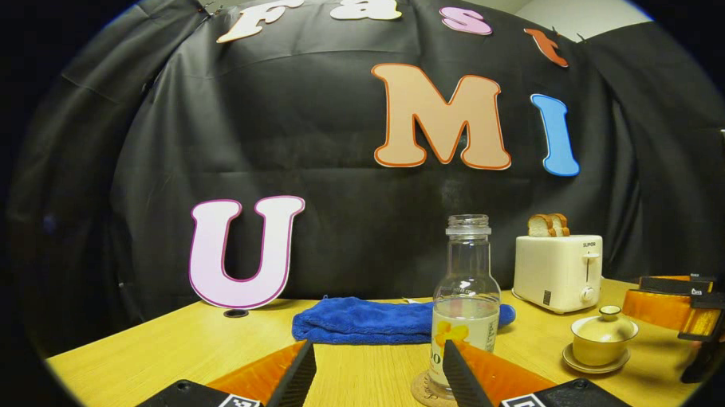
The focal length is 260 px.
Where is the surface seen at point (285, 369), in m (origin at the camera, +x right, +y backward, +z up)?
(-0.040, -0.094, -0.088)

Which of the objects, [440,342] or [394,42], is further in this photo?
[394,42]

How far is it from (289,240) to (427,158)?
0.374m

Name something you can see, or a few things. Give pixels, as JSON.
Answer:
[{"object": "water bottle", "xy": [466, 313]}]

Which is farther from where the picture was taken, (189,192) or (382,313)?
(189,192)

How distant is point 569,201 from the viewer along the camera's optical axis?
521 mm

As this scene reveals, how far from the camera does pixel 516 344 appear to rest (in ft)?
0.787

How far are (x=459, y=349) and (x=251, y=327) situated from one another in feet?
1.235

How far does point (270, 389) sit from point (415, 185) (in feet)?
1.728

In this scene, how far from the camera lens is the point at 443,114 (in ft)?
1.855

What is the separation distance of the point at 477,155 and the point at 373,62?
0.399m

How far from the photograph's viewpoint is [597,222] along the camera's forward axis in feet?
1.622

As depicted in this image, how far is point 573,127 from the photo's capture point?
529 mm

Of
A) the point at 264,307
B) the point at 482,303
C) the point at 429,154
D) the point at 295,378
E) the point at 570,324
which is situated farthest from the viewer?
the point at 429,154

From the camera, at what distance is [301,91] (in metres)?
0.584

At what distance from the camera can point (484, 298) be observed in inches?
6.35

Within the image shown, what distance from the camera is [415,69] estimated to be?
23.27 inches

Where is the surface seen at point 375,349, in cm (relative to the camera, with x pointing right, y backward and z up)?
(1.4, -28.5, -21.7)
